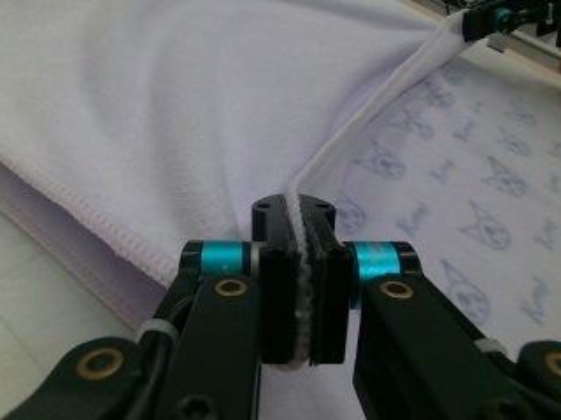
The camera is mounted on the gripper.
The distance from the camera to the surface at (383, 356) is 6.6 cm.
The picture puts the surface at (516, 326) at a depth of 16.1 cm.
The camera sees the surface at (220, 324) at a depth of 6.0 cm.
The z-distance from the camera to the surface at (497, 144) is 26.0 cm.
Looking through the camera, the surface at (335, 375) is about 10.7 cm away.
